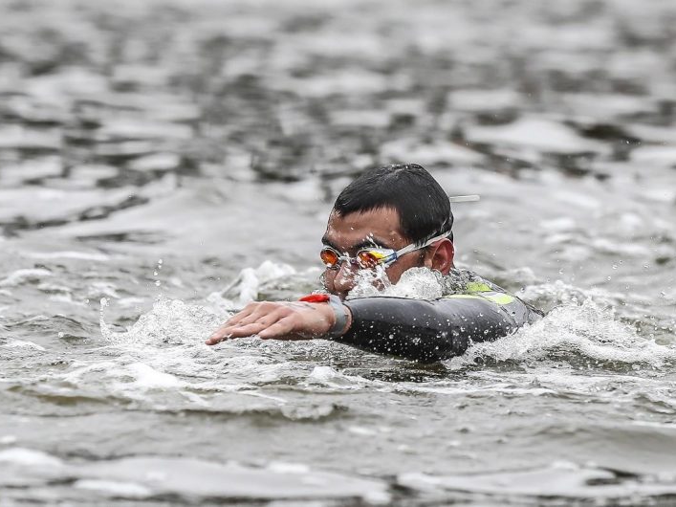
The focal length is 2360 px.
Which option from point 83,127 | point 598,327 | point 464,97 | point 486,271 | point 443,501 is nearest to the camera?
point 443,501

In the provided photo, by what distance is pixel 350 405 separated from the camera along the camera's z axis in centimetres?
957

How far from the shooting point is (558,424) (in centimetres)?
928

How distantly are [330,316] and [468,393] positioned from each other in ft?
4.40

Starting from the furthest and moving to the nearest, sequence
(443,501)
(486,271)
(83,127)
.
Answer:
(83,127)
(486,271)
(443,501)

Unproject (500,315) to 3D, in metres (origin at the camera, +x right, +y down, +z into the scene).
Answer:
(0.75, 0.28, 10.84)

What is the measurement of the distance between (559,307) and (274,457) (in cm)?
450

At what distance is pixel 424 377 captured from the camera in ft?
34.9

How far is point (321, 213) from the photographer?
21015 mm

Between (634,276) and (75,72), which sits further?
(75,72)

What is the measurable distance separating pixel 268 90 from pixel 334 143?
24.0ft

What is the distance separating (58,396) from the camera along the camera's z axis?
963cm

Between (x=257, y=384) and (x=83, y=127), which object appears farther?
(x=83, y=127)

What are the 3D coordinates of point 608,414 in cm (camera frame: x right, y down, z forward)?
(111, 66, 966)

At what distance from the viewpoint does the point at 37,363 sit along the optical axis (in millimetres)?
10779

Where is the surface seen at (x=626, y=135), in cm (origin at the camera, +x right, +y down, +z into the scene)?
(358, -146, 2921)

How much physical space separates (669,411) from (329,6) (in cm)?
4517

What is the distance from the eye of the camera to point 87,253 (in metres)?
17.4

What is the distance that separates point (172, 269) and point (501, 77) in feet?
69.4

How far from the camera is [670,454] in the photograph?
8947mm

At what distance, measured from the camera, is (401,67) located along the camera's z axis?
39.1m

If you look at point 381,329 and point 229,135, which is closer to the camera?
point 381,329

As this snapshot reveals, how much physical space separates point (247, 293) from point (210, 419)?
20.7 ft
